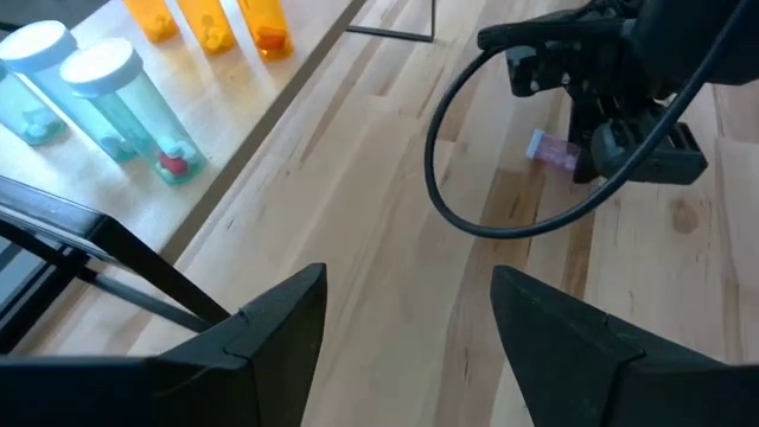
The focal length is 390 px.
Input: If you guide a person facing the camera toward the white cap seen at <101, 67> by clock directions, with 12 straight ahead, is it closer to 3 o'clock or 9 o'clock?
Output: 3 o'clock.
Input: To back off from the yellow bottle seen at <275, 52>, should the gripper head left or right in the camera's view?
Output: Right.
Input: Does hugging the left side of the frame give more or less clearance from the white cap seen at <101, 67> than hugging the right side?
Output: Less.
